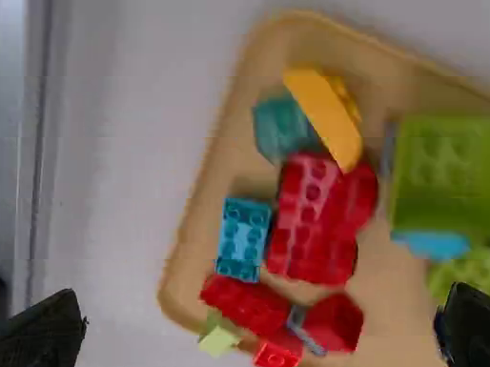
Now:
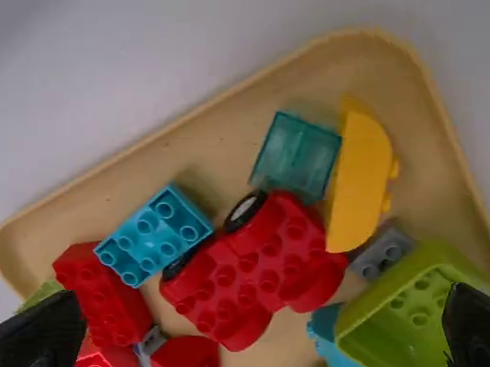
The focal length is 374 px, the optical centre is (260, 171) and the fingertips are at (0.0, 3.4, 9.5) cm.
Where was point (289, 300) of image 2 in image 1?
[351, 223]
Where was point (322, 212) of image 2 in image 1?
[328, 148]
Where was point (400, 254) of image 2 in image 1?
[396, 137]
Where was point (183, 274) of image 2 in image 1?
[273, 249]
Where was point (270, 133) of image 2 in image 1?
[258, 122]
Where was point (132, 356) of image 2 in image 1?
[291, 336]
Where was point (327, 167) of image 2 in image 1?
[306, 117]
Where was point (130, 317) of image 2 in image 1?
[267, 305]
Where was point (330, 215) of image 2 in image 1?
[328, 146]
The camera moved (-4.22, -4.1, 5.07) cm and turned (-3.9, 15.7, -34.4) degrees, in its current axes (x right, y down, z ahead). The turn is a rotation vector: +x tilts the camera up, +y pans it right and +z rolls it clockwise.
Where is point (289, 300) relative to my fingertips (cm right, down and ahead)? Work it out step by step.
Match in image 1: (351, 223)
Lens distortion: small
Corrected for the turn = (351, 223) rotated by (3.9, -15.7, 34.4) degrees = (216, 209)
Disparity in y = 209 − 300 = -91 px
Pixels from centre = 209 − 171 = 38 px
Depth = (focal length × move down − pixels from centre × move ahead) ÷ disparity = (374 × (-4.1) − 38 × 5.07) ÷ (-91) = (-1533.4 − 192.66) ÷ (-91) = -1726.06 ÷ (-91) = 19.0 cm
Right of the camera = (x − centre x) × depth ÷ focal length = (289 − 260) × 19.0 ÷ 374 = 1.5 cm
Down from the camera = (y − centre y) × depth ÷ focal length = (300 − 171) × 19.0 ÷ 374 = 6.6 cm
From the fingertips = (right, down, depth) − fingertips = (1.5, 6.6, 19.0) − (0.0, 3.4, 9.5) = (1.5, 3.2, 9.5) cm
Would closing now pinch that exact spot? no
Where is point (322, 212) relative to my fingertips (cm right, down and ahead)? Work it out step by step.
Match in image 1: (328, 148)
Lens distortion: small
Corrected for the turn = (328, 148) rotated by (3.9, -15.7, 34.4) degrees = (239, 136)
Disparity in x = 239 − 322 = -83 px
Pixels from centre = 239 − 260 = -21 px
Depth = (focal length × move right − pixels from centre × move ahead) ÷ disparity = (374 × (-4.22) − (-21) × 5.07) ÷ (-83) = (-1578.28 − (-106.47)) ÷ (-83) = -1471.81 ÷ (-83) = 17.7 cm
Right of the camera = (x − centre x) × depth ÷ focal length = (322 − 260) × 17.7 ÷ 374 = 2.9 cm
Down from the camera = (y − centre y) × depth ÷ focal length = (212 − 171) × 17.7 ÷ 374 = 1.9 cm
From the fingertips = (right, down, depth) − fingertips = (2.9, 1.9, 17.7) − (0.0, 3.4, 9.5) = (2.9, -1.5, 8.2) cm
Would closing now pinch that exact spot? no
